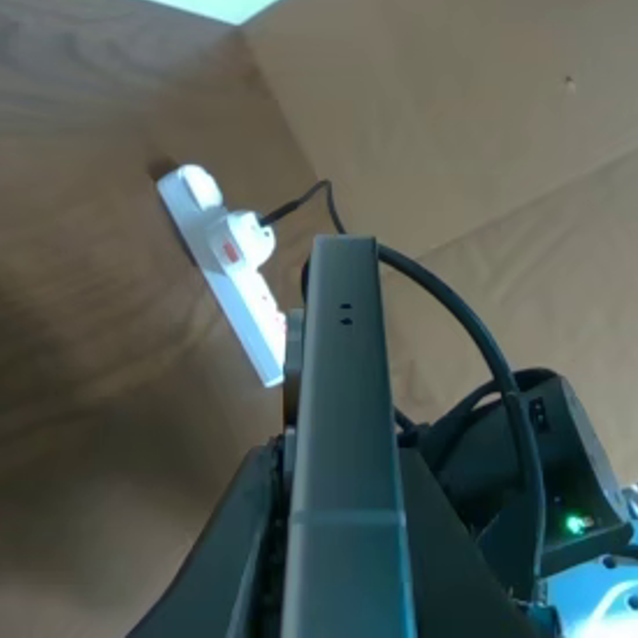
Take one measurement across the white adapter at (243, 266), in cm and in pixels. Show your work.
Physical size ~ 6.3 cm
Edge pixels: (209, 286), (270, 252)
Size in the image = sqrt((270 - 209)**2 + (286 - 252)**2) = 70 px
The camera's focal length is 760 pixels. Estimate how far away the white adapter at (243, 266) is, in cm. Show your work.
Distance = focal length * physical size / size in the image = 760 * 6.3 / 70 = 68.4 cm
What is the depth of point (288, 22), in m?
1.065
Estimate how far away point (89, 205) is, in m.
0.560
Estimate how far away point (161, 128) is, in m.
0.725
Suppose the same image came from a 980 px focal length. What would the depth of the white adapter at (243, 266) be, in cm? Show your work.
Distance = focal length * physical size / size in the image = 980 * 6.3 / 70 = 88.2 cm
